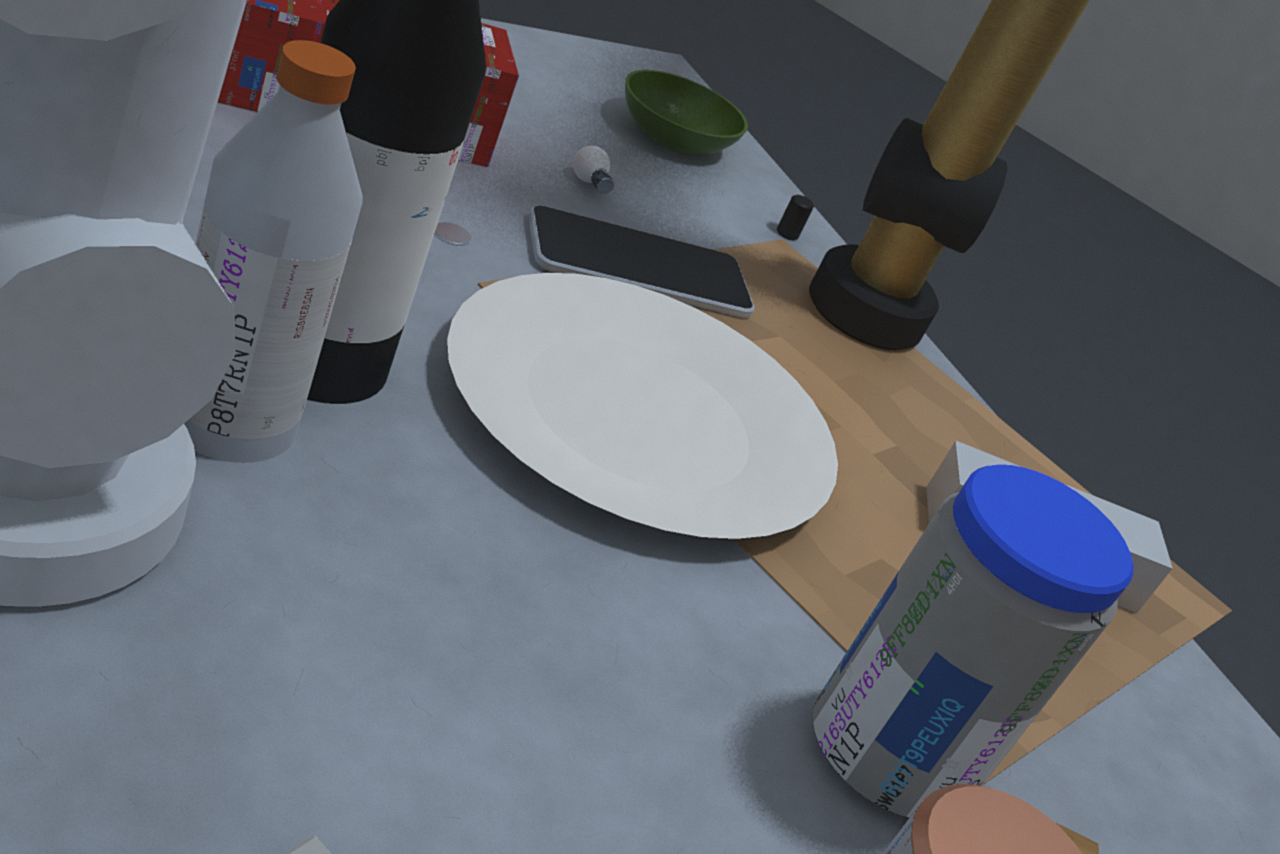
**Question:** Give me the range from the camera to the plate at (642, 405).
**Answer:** 81.3 cm

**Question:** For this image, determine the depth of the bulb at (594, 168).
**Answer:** 101.2 cm

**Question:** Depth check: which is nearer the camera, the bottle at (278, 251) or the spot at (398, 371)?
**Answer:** the bottle at (278, 251)

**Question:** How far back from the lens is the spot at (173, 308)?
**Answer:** 50.1 cm

